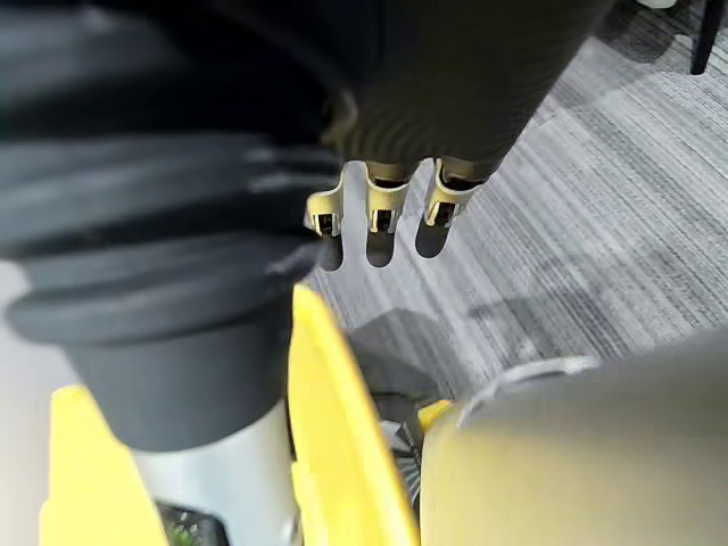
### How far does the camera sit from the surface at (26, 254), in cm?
4.6 cm

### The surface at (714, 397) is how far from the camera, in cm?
10.4 cm

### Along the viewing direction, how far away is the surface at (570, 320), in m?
0.506 m

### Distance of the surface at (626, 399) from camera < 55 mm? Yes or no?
no

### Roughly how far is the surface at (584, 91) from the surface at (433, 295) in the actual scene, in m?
0.426 m

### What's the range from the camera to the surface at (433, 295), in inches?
24.2 in

